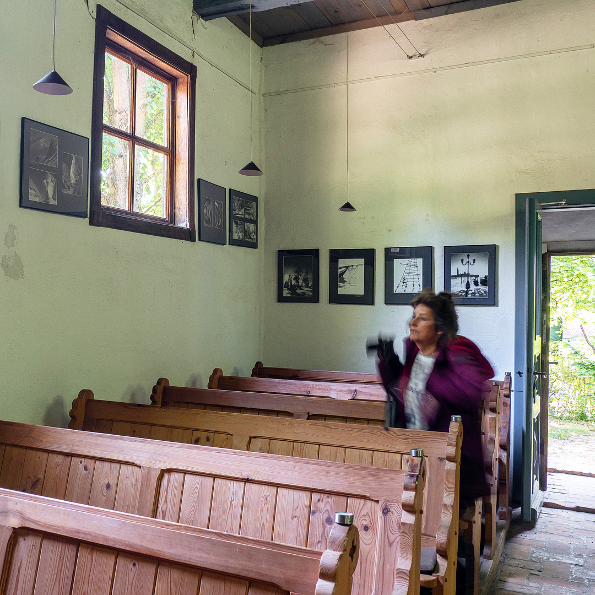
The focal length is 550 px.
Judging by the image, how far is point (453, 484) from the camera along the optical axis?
1.94m

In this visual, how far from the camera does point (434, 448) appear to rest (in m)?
2.19

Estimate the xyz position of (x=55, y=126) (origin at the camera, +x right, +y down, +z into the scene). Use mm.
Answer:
(-1264, -893, 2865)

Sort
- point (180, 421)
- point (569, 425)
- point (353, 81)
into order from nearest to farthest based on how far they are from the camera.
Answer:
1. point (180, 421)
2. point (353, 81)
3. point (569, 425)

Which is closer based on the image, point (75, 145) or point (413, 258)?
point (75, 145)

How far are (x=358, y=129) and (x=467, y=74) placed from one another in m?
0.94

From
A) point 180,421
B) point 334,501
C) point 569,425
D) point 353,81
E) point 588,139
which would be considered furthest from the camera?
point 569,425

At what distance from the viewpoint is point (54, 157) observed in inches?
111

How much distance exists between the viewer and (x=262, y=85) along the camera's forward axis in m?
4.96

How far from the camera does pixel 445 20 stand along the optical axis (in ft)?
14.3

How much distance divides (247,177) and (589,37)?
2.77 metres

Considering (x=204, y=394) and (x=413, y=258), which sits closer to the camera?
(x=204, y=394)

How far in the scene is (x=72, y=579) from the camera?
49.9 inches

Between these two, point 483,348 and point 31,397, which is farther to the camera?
point 483,348

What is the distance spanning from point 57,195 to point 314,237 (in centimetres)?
236

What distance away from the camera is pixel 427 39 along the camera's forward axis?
4.40 m

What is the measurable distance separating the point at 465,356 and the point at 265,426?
971mm

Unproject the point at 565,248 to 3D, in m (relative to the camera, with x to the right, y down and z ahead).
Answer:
(3.02, -0.55, 6.18)

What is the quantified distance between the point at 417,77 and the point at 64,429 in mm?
3752

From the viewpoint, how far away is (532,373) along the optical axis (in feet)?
12.9

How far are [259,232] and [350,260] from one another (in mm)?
874

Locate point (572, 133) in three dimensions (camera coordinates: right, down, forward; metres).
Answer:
(1.99, -1.19, 3.98)

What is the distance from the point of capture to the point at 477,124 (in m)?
4.25
